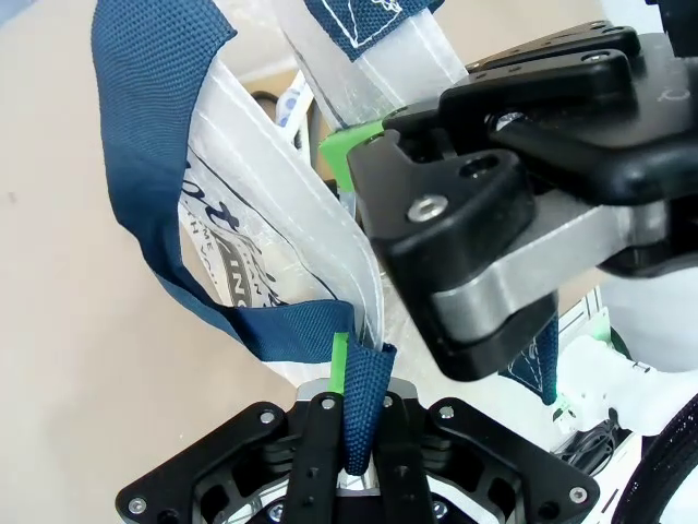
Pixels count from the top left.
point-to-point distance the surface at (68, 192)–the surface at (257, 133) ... 31.3 cm
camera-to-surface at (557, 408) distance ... 66.4 cm
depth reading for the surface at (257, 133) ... 9.8 cm
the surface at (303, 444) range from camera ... 9.2 cm
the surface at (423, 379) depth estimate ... 42.7 cm
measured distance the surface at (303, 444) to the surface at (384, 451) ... 2.0 cm
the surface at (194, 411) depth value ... 36.4 cm
